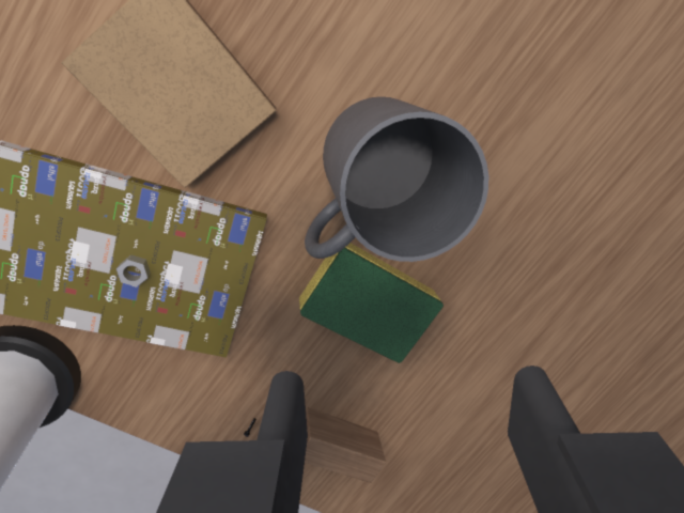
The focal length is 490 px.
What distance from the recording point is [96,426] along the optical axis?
1415 mm

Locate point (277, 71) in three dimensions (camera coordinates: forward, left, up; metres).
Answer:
(0.354, 0.046, 0.132)

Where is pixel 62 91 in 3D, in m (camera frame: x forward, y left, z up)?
(0.343, 0.189, 0.112)

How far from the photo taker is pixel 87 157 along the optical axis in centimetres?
36.1

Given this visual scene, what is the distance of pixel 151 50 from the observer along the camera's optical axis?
31.7cm

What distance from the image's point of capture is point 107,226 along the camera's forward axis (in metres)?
0.37

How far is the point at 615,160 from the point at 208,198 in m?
0.34

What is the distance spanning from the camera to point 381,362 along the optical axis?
45.9cm

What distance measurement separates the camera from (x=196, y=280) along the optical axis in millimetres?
392

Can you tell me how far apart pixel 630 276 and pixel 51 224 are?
492 millimetres

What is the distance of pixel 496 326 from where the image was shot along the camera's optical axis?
461 millimetres

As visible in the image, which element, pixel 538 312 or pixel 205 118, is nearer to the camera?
pixel 205 118

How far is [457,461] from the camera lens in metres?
0.52

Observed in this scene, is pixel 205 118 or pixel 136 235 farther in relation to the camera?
pixel 136 235

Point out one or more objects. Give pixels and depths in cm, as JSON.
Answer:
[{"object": "mug", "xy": [400, 182], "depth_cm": 39.2}, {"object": "box", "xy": [170, 84], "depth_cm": 32.6}, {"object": "bolt", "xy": [249, 429], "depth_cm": 46.3}, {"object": "book", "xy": [93, 229], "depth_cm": 36.7}, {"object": "nut", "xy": [131, 278], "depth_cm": 37.9}, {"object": "sponge", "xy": [370, 302], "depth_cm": 40.1}]

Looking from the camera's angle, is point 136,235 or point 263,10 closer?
point 263,10

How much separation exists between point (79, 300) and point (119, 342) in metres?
0.05

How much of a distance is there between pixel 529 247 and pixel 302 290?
203mm
